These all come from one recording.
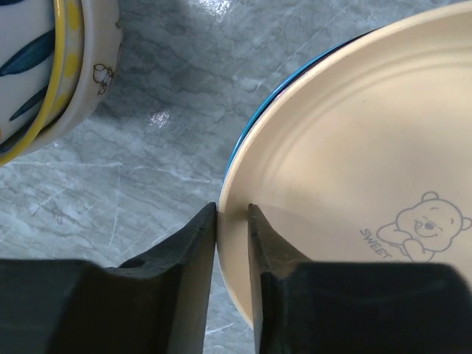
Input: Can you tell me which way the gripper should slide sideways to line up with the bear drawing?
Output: right
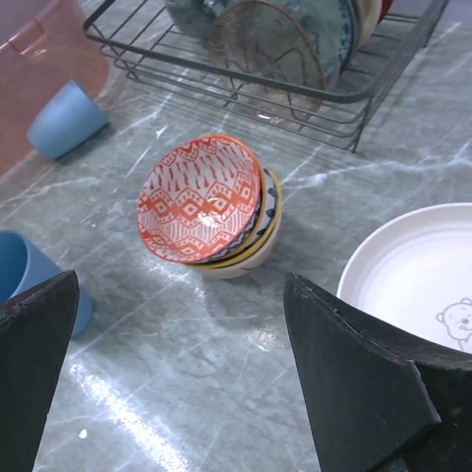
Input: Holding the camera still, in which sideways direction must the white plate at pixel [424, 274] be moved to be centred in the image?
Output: left
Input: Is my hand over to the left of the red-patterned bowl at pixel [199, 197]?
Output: yes
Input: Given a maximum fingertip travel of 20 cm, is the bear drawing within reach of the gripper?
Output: no
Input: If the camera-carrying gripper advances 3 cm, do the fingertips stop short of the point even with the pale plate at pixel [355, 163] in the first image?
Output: no
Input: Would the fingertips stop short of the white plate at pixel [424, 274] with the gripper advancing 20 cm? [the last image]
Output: no
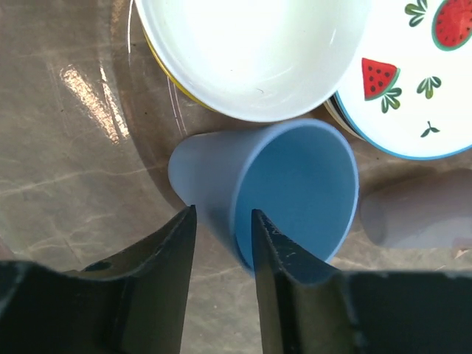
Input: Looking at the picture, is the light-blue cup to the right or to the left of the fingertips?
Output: right
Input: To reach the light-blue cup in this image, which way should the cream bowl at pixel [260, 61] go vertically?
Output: down
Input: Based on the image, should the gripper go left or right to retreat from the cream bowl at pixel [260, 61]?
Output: left
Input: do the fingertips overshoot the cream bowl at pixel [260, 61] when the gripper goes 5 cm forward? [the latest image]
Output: no
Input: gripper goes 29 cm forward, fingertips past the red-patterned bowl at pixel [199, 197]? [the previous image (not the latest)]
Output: yes
